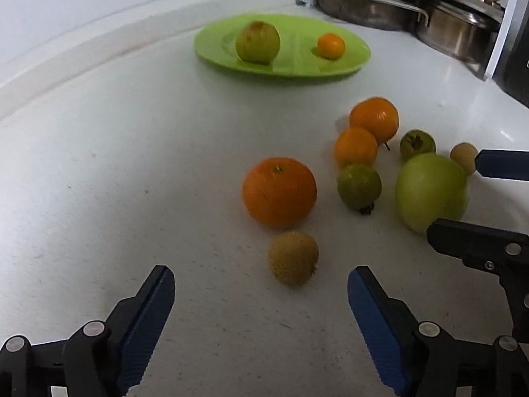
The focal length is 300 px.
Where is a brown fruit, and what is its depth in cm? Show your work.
Location: (293, 257)
Endpoints: (285, 286), (299, 231)
Size in pixels = √((299 − 285)² + (286 − 231)²) = 57 px
True size ≈ 2.8 cm
Depth = focal length × true size ÷ size in pixels = 300 × 2.8 ÷ 57 = 14.7 cm
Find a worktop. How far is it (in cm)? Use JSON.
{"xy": [118, 154], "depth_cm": 21.6}
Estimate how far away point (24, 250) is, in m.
0.154
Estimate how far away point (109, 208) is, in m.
0.181
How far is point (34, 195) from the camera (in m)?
0.185
